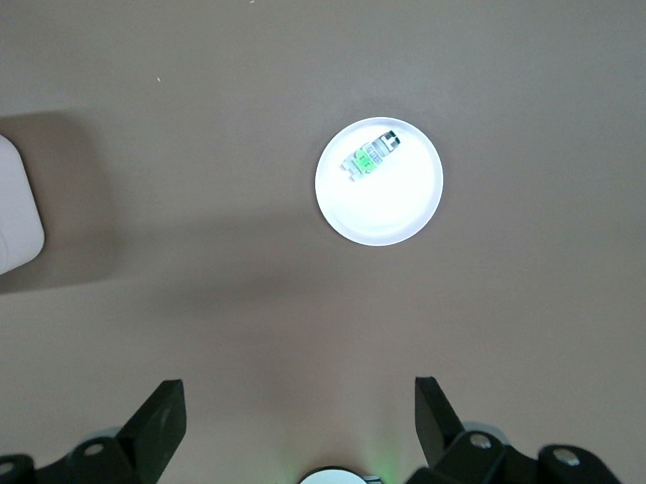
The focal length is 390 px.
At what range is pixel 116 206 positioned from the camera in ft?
1.913

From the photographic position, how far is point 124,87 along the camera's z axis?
1.789 ft

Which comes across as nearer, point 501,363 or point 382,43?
point 382,43

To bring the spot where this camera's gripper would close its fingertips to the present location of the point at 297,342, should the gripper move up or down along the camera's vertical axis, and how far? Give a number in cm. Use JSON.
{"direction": "down", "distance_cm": 10.0}

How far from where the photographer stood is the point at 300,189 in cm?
57.8

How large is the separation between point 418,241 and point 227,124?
33.0cm

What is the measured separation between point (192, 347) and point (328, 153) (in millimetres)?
379

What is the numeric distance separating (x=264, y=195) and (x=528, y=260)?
41.7 centimetres

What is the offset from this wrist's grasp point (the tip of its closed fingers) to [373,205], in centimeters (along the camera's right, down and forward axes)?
(8.3, -11.7, 41.8)

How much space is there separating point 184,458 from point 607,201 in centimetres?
81.1

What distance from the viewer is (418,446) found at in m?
0.675

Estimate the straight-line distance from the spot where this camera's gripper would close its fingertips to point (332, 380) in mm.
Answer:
513

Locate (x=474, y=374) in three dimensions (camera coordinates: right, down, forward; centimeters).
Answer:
(24.8, 21.8, 64.6)

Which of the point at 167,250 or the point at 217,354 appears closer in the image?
the point at 167,250

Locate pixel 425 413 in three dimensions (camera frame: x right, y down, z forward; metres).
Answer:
(0.034, 0.059, 0.134)

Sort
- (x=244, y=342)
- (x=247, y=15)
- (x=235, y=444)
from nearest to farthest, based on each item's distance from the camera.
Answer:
(x=247, y=15) < (x=244, y=342) < (x=235, y=444)

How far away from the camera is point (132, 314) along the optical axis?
0.621 m

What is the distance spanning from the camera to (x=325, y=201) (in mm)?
573

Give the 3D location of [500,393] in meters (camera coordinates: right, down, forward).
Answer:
(0.295, 0.254, 0.655)

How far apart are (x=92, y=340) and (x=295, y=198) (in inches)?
16.04

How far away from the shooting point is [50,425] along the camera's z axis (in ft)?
2.189

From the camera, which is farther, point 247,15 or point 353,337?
point 353,337

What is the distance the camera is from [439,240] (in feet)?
1.953

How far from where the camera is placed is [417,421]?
0.143 meters

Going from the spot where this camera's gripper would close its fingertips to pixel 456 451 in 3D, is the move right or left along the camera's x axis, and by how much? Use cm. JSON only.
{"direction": "right", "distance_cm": 4.5}

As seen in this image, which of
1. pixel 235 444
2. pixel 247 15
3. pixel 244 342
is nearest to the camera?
pixel 247 15

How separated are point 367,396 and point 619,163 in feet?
1.733
